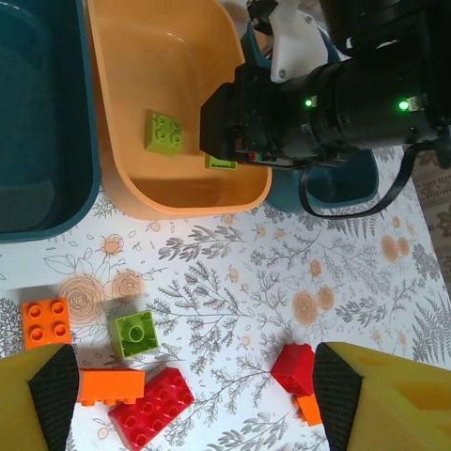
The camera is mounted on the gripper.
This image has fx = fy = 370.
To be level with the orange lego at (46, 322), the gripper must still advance 13.8 cm.
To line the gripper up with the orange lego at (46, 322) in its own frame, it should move 10.5 cm to the left and 10.7 cm down.
